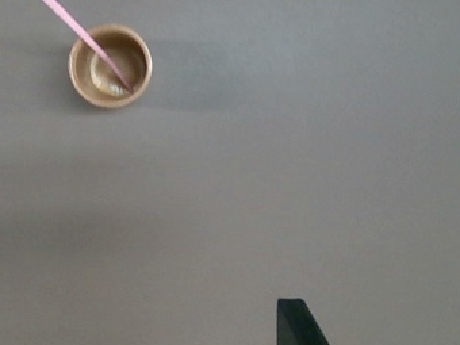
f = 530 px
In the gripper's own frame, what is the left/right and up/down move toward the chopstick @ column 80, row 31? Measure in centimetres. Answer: In the gripper's frame, pointing the fingers straight at the chopstick @ column 80, row 31 calls for a shift of 6.0 cm to the left and 10.3 cm up.
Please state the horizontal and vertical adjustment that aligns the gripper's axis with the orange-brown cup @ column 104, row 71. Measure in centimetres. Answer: Aligning the claw with the orange-brown cup @ column 104, row 71 in the gripper's frame takes 4.4 cm to the left and 6.3 cm up.
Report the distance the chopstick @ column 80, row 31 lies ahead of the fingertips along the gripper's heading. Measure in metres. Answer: 0.355 m from the fingertips.
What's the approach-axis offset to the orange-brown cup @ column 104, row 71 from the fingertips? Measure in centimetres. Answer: 42.8 cm ahead.
